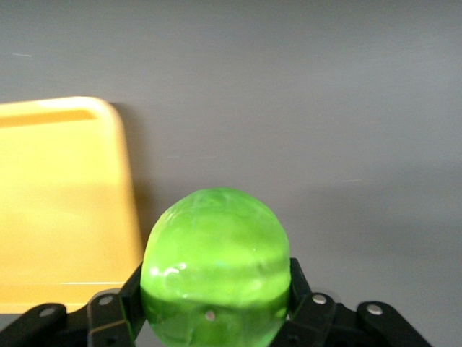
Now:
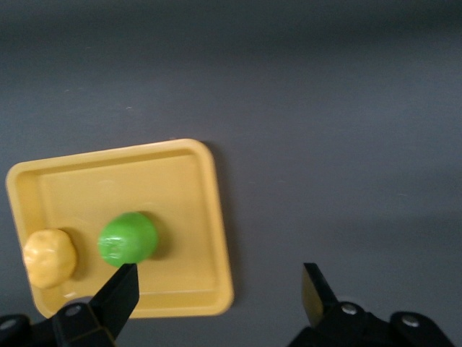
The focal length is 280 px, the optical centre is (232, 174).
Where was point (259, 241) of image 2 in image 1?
hidden
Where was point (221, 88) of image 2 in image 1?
[134, 34]
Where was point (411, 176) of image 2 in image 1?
[365, 160]
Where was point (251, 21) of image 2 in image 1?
out of view
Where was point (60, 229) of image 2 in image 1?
out of view
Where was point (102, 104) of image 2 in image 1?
out of view
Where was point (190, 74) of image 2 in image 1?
[95, 13]
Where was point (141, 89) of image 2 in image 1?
[33, 29]
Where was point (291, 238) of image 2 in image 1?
hidden
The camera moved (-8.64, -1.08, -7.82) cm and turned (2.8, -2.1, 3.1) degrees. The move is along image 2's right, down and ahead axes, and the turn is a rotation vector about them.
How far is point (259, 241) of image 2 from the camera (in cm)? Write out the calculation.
Match in image 1: hidden, so can't triangulate
Estimated depth ~ 41.0 cm
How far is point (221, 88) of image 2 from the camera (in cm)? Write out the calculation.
Match in image 1: (134, 34)
Lens distortion: small
With the camera's turn undone = (134, 34) rotated by (-2.8, 2.1, -3.1) degrees = (141, 57)
Shift in x = 141 - 221 = -80 px
Pixels from centre = 141 - 232 = -91 px
Depth = (focal length * move right - pixels from centre * move ahead) / shift = (280 * (-8.64) - (-91) * (-7.82)) / (-80) = (-2419.2 - 711.62) / (-80) = -3130.82 / (-80) = 39.1 cm
